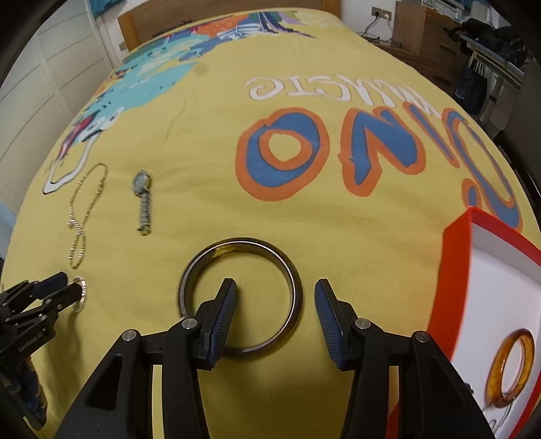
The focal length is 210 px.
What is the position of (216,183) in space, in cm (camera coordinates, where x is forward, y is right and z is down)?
(16.0, -4.7, -3.8)

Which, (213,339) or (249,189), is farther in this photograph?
(249,189)

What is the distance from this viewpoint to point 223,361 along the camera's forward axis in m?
0.105

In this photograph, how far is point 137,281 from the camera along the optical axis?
130 mm

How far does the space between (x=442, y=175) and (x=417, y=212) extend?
0.194 ft

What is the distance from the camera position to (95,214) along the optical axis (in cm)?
16.7

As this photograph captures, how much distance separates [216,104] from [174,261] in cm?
20.3

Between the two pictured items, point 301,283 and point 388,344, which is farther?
point 301,283

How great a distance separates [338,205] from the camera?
0.468 feet

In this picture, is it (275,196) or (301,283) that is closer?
(301,283)

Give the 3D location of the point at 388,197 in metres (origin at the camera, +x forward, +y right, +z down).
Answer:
(0.142, 0.086, -0.026)

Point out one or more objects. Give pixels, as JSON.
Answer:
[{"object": "dark bangle", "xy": [243, 245]}]

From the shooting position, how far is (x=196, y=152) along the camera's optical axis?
180mm

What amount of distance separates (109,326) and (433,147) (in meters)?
0.345

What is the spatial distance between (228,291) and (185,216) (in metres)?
0.080

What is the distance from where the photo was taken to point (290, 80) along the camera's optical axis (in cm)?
24.8

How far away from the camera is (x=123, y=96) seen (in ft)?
1.178

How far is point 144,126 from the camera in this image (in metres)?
0.226
